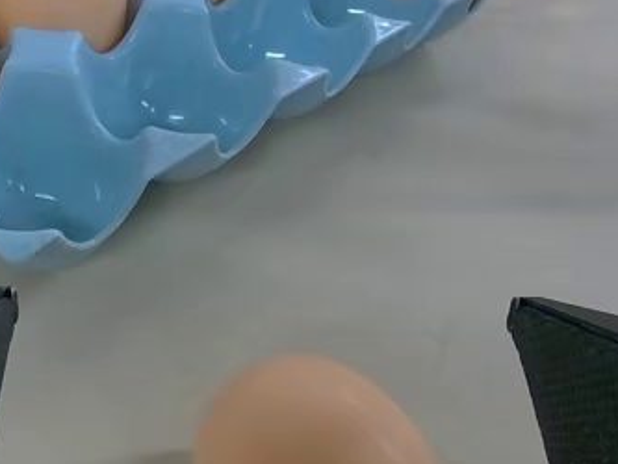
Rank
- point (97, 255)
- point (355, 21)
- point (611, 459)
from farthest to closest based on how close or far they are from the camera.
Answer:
point (355, 21) > point (97, 255) > point (611, 459)

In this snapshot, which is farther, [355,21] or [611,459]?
[355,21]

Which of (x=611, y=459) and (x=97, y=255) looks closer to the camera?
(x=611, y=459)

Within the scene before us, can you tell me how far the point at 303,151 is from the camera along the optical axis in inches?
8.81

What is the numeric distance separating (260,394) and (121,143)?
7.2 centimetres

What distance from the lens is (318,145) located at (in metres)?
0.228

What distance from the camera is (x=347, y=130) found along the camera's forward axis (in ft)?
0.775

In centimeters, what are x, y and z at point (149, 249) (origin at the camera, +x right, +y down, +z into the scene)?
(-4.0, 0.4, 18.0)

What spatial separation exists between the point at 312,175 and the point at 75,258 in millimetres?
75

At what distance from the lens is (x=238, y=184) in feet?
0.677

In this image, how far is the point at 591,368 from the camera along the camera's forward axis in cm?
8.6

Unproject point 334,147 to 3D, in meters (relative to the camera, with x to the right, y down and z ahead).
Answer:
(0.007, -0.026, 0.228)

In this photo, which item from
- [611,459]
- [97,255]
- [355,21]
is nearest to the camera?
[611,459]

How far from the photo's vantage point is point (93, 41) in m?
0.186

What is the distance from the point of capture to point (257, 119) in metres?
0.183

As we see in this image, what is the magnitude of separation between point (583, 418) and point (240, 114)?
122mm

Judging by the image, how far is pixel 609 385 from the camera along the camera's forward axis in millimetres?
83

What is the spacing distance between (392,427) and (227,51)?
0.445 feet

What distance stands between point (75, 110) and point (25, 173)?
0.019 meters

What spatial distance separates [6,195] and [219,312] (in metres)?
0.058

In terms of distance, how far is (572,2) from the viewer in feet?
1.109

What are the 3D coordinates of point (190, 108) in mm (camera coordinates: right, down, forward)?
(-32, -33, 194)

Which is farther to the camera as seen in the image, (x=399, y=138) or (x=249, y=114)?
(x=399, y=138)
